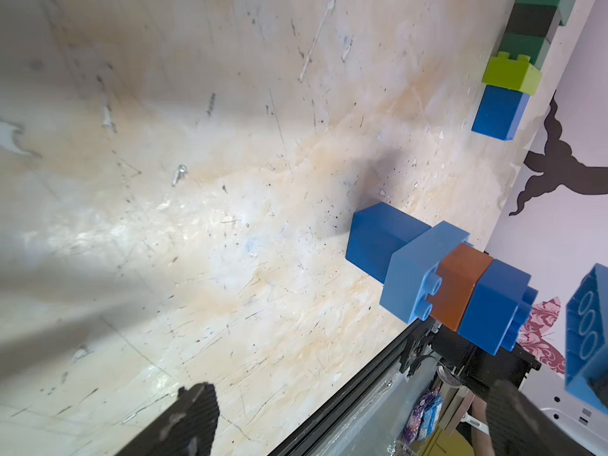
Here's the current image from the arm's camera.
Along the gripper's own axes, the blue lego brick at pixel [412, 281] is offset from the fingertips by 3 cm right, 0 cm up and 6 cm forward.
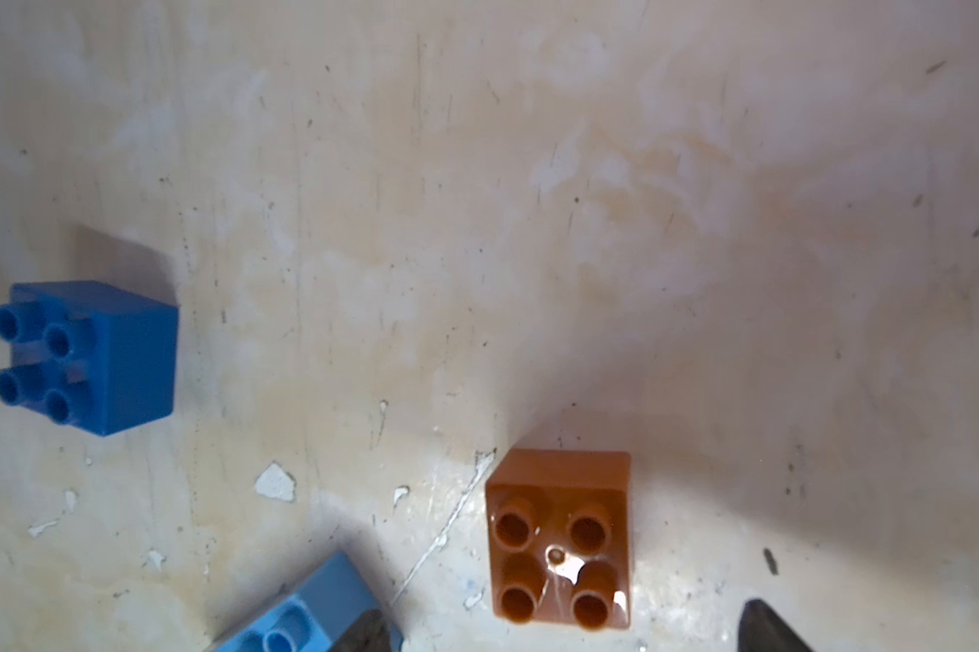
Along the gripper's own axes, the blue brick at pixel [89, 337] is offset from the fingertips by 12 cm left, 4 cm up and 5 cm forward.
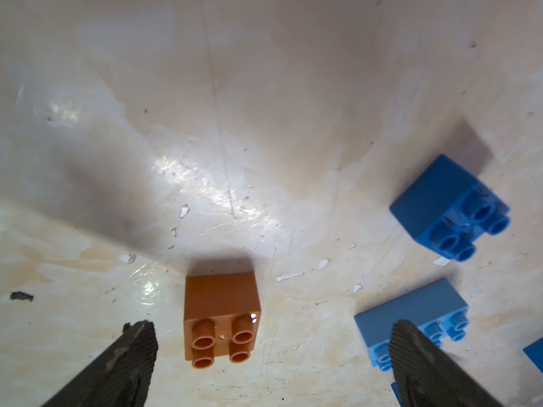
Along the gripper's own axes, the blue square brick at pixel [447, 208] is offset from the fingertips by 7 cm right, 3 cm up and 3 cm forward.
